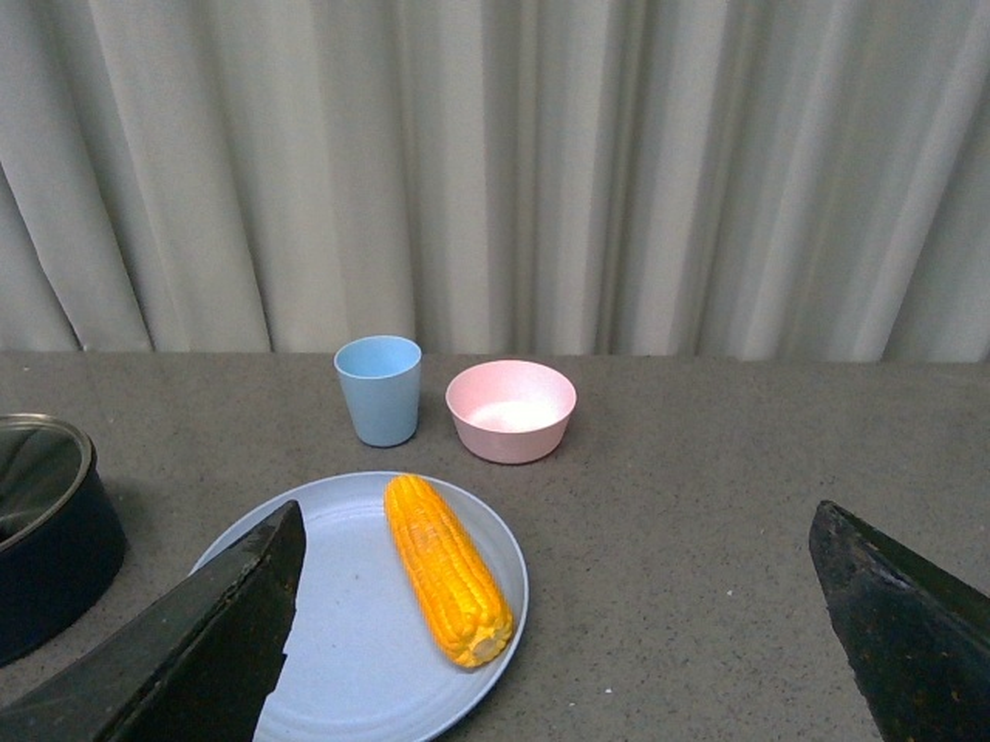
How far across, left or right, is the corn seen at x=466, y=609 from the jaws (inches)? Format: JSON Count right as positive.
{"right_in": -1.0}
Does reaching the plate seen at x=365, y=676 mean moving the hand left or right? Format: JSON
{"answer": "left"}
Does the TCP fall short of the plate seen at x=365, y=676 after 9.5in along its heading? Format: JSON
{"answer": false}
